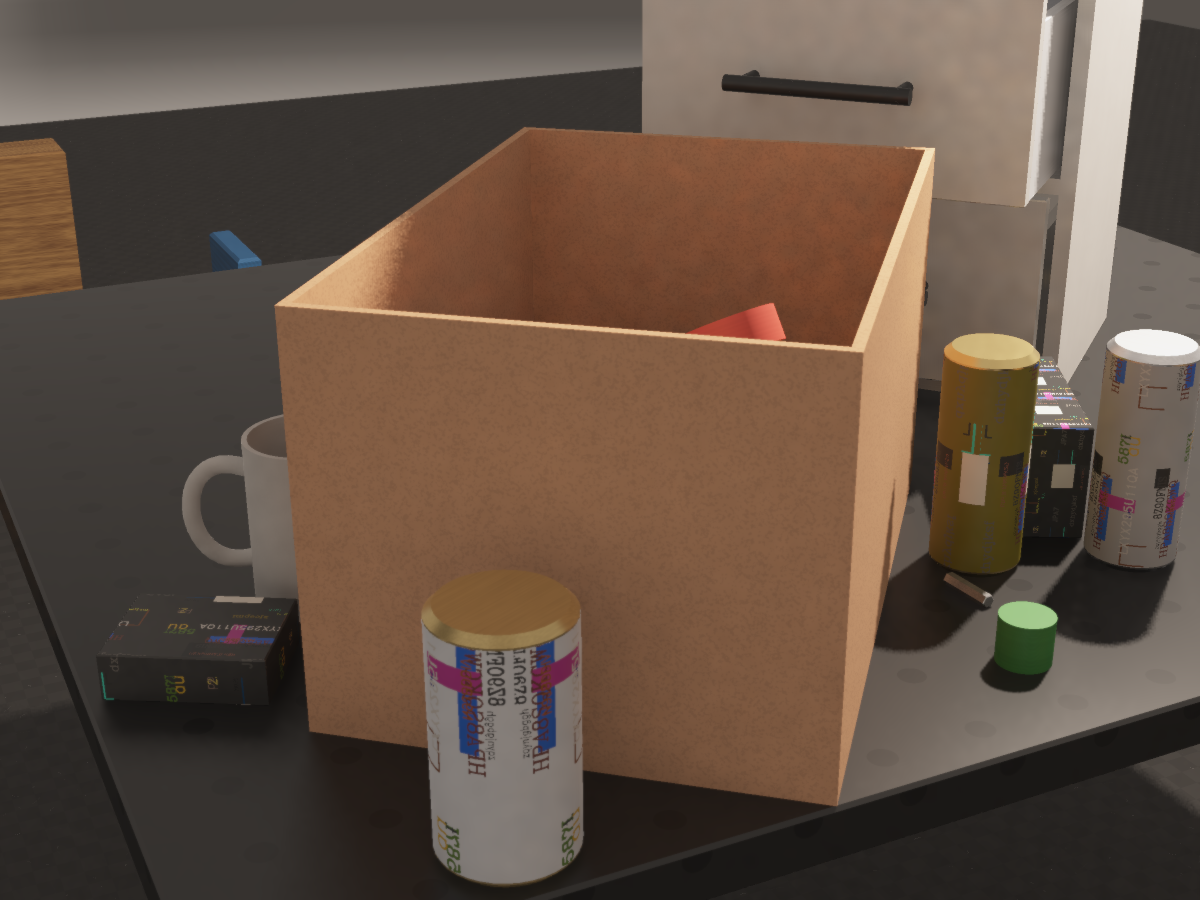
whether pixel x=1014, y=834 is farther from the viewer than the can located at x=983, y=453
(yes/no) Yes
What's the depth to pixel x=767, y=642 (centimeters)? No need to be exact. 76 cm
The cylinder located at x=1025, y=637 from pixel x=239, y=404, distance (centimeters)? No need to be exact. 62 cm
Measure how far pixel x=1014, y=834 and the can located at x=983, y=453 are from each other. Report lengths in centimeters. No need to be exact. 93 cm
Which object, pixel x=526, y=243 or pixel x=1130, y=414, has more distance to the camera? Pixel x=526, y=243
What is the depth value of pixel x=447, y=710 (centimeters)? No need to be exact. 70 cm
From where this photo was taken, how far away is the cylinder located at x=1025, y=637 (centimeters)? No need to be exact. 88 cm
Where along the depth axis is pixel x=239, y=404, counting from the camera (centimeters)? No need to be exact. 125 cm
